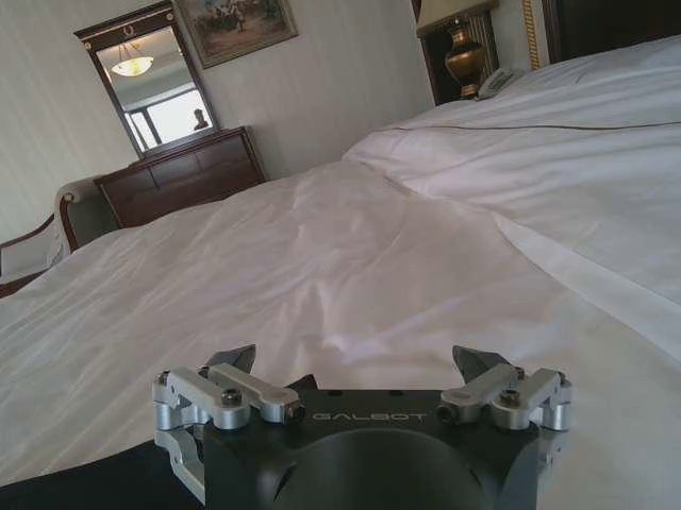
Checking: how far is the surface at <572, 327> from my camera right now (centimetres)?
I'd estimate 31.8 centimetres.
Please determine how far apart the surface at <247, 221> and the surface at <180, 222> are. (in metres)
~0.402 metres
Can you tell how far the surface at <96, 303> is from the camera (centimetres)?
Close to 76.7 centimetres.
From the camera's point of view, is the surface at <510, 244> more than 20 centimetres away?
yes
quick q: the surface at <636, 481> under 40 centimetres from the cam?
yes
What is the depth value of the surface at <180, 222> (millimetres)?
The camera is 1328 millimetres from the surface at <180, 222>.
